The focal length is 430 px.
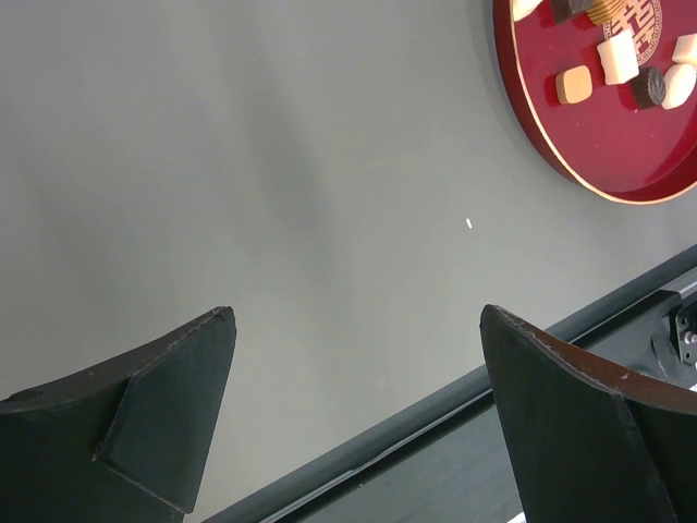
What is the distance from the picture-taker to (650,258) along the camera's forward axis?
0.416m

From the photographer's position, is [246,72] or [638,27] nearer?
[246,72]

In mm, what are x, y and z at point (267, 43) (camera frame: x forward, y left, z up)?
(253, 52, 131)

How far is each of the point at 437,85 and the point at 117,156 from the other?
0.693ft

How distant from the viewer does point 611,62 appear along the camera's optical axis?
33.7 centimetres

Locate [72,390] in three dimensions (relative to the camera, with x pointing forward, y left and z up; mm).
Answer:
(76, 51, -23)

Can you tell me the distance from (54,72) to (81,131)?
0.030 m

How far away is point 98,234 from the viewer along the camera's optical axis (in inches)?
9.27

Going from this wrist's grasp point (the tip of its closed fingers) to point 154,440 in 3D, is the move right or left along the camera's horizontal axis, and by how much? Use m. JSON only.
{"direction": "left", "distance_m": 0.044}

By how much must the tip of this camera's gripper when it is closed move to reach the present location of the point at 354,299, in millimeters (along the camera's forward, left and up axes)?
(152, 1, -7)

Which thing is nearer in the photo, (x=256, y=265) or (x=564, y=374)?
(x=564, y=374)

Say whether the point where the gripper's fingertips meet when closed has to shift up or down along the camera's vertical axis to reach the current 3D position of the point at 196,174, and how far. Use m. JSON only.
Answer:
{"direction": "up", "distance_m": 0.071}

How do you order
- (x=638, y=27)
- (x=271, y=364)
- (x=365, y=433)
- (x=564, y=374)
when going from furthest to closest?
(x=638, y=27)
(x=365, y=433)
(x=271, y=364)
(x=564, y=374)

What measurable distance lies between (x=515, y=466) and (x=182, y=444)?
89 millimetres

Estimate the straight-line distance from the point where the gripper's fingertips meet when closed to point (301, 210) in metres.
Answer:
0.142

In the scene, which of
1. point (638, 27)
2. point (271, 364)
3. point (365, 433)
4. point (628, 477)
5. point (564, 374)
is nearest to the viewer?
point (628, 477)

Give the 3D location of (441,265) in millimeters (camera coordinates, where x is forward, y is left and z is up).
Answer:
(324, -67, -2)

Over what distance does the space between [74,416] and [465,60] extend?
317 mm

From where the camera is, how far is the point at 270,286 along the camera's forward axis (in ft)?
0.908

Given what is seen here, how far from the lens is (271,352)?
284 millimetres

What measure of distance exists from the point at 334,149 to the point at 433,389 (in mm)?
202

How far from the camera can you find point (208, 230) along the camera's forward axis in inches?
10.11

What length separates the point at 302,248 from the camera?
0.921ft

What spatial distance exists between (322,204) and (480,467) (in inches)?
10.48

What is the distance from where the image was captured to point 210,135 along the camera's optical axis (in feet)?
0.817

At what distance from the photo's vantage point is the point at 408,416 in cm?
34.0

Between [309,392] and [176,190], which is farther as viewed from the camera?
[309,392]
